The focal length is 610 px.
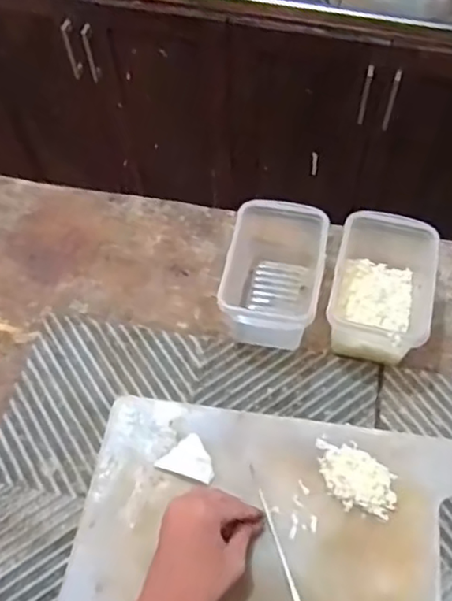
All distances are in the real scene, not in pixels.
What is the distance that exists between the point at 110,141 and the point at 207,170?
28.4 cm

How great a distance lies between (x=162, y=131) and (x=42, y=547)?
1183 mm

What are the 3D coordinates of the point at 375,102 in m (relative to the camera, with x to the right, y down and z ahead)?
(0.318, -0.422, 1.260)

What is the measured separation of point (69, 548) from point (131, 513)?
2.52 inches

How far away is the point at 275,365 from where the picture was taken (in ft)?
2.269

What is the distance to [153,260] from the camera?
2.574ft

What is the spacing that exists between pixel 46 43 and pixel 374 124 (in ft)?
2.597

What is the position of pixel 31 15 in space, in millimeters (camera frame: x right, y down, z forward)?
(-451, -661, 1393)

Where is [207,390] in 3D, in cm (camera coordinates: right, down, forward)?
(-2.0, 10.0, 68.7)

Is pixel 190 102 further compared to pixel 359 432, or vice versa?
pixel 190 102

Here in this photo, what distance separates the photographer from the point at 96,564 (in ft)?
1.940

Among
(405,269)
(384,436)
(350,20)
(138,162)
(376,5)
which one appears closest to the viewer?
(384,436)

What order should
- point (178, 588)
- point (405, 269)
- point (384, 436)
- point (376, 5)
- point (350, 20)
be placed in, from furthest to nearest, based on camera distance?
1. point (376, 5)
2. point (350, 20)
3. point (405, 269)
4. point (384, 436)
5. point (178, 588)

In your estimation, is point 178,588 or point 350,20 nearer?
point 178,588

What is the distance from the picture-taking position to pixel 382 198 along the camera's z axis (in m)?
1.458

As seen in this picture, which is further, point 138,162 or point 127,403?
point 138,162

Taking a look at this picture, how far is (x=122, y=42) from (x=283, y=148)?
1.463ft

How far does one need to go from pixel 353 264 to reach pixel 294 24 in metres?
0.704

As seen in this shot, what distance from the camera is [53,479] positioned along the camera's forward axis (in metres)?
0.639

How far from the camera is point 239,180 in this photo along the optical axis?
158.4 cm

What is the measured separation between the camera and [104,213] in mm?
822

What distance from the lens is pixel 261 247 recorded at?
0.781m

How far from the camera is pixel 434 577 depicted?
0.570m
